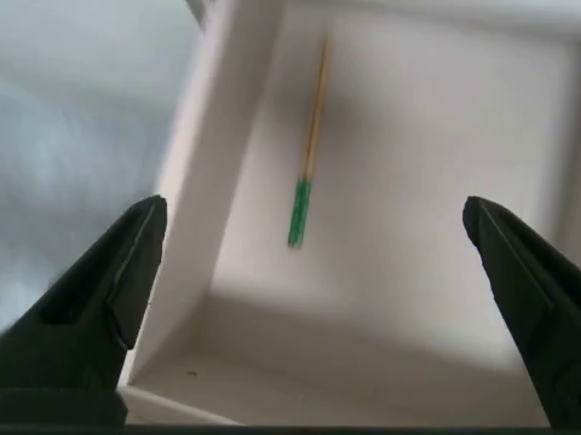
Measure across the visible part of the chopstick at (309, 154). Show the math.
True size ≈ 23.3 cm
Edge pixels: (294, 248), (328, 38)
Apparent size = sqrt((328 - 294)^2 + (248 - 38)^2) = 213 px
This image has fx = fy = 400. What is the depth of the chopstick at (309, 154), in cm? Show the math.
Distance = focal length * true size / apparent size = 400 * 23.3 / 213 = 43.8 cm
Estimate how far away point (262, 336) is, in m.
0.410
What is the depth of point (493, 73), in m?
0.409
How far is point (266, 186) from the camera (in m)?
0.428
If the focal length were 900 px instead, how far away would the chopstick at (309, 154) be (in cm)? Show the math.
Distance = focal length * true size / apparent size = 900 * 23.3 / 213 = 98.5 cm
